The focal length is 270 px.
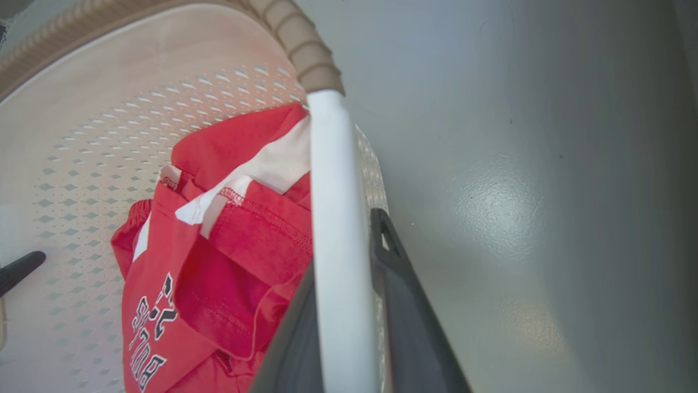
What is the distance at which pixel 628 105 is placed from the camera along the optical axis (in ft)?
0.493

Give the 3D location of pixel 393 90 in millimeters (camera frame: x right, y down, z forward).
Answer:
(35, -80, 203)

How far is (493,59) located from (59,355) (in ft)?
1.208

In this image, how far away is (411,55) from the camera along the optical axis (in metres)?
0.201

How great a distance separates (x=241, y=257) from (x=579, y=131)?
8.30 inches

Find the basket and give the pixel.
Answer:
(137, 109)

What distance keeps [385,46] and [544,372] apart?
0.818 ft

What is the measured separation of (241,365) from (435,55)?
23.0 centimetres

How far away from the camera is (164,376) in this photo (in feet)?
0.447

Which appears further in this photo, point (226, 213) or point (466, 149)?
point (466, 149)

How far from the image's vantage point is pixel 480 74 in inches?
7.20

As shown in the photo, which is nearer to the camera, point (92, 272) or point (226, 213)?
point (226, 213)

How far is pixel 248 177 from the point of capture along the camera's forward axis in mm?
134

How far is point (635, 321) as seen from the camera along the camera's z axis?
5.70 inches

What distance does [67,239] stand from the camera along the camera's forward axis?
0.187m

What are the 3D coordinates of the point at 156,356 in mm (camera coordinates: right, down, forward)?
(-103, 86, 140)

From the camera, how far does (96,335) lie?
0.640 feet
